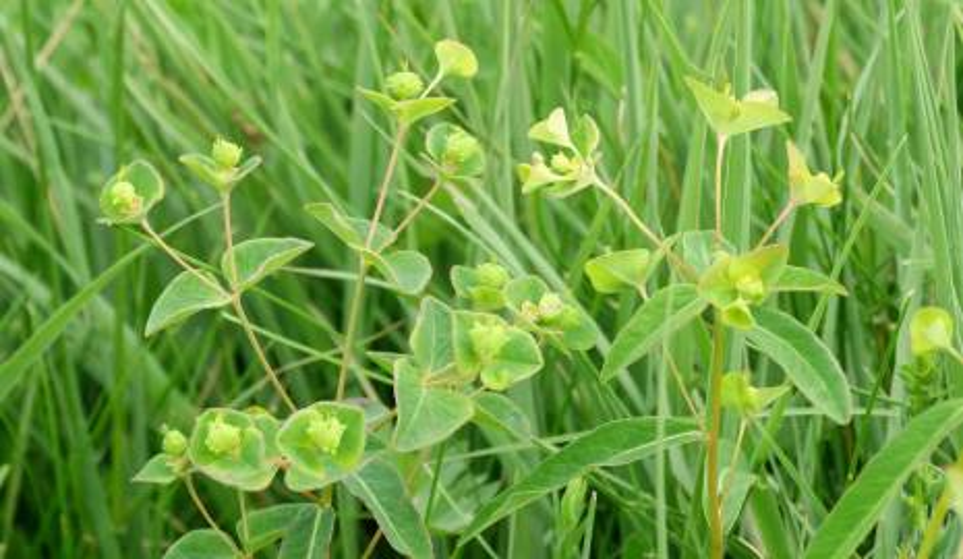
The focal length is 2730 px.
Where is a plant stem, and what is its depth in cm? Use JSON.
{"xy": [365, 266], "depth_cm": 67.0}
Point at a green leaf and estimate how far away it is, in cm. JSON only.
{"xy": [585, 460], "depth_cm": 63.3}
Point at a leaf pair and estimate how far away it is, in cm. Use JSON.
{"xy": [212, 290], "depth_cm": 66.5}
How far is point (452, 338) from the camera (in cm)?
63.4
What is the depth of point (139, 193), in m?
0.681
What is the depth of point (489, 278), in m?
0.657
